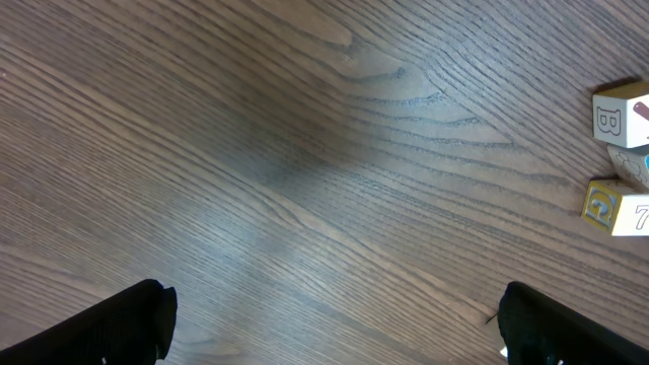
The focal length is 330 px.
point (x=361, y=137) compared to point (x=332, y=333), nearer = point (x=361, y=137)
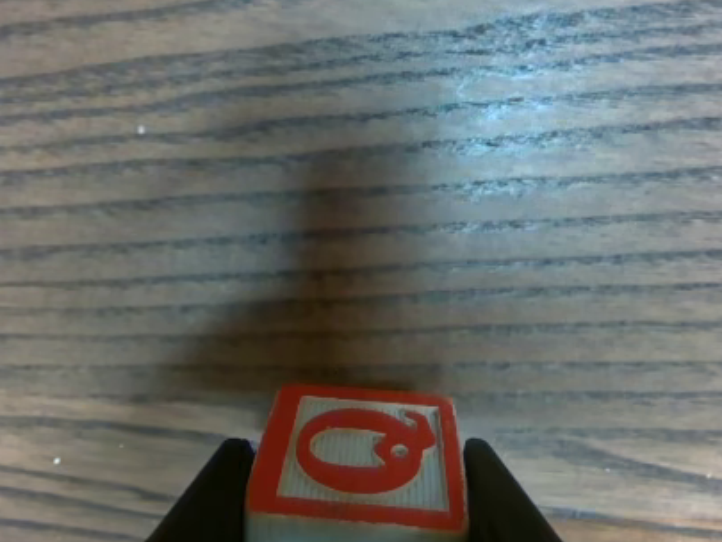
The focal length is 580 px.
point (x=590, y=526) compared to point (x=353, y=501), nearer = point (x=353, y=501)
